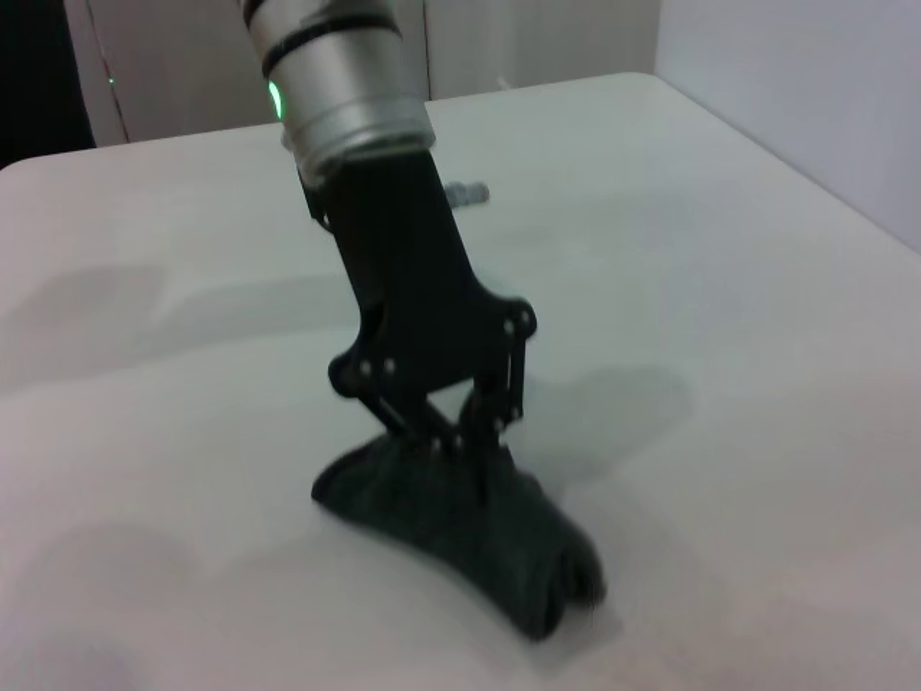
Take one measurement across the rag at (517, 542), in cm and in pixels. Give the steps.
Actual span: about 12.4 cm
Edges: (364, 446), (603, 596)
Apparent span = sqrt((603 - 364)^2 + (596 - 446)^2) = 282 px
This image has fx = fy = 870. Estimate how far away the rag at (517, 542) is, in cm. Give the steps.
Depth = focal length * actual span / apparent span = 870 * 12.4 / 282 = 38.3 cm
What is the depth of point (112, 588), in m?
0.373
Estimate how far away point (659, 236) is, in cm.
59.3
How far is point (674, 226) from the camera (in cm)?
60.3
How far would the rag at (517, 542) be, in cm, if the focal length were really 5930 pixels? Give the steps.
Depth = focal length * actual span / apparent span = 5930 * 12.4 / 282 = 260.8 cm
